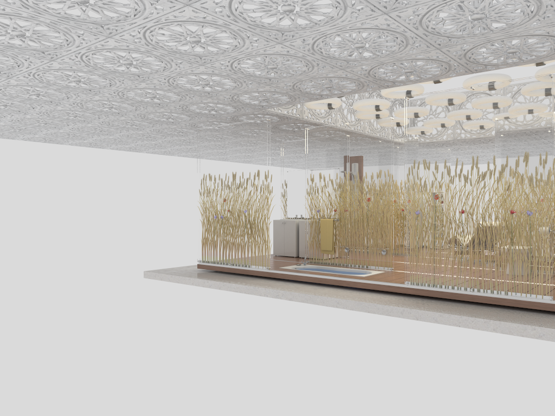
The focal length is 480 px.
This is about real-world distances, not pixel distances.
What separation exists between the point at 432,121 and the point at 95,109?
566 centimetres

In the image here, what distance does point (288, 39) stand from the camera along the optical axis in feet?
16.2

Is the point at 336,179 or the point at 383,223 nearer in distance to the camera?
the point at 383,223

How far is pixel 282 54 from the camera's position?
539 centimetres

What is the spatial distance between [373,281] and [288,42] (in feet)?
12.0

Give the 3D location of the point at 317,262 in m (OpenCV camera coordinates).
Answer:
(0.76, 1.03, 9.07)

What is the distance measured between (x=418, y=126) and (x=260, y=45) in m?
2.60

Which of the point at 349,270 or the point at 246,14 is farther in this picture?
the point at 349,270

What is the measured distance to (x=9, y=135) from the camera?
448 inches

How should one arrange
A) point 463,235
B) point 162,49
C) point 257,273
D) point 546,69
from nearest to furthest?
point 162,49 → point 463,235 → point 546,69 → point 257,273

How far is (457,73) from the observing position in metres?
6.16

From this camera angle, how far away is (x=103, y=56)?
5449 millimetres

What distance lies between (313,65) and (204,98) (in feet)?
7.86

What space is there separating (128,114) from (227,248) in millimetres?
3069

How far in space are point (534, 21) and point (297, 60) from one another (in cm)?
245

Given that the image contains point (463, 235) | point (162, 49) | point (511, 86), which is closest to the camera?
point (162, 49)

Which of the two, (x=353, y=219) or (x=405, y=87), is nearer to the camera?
(x=405, y=87)

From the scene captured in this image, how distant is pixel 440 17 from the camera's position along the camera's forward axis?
14.4ft

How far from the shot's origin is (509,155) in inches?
228

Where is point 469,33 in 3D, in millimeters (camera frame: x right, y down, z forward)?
(1915, -1742, 4804)

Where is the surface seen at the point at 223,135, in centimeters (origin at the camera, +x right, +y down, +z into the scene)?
(-100, -135, 890)

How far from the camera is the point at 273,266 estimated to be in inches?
343

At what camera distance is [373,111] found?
9.85 m
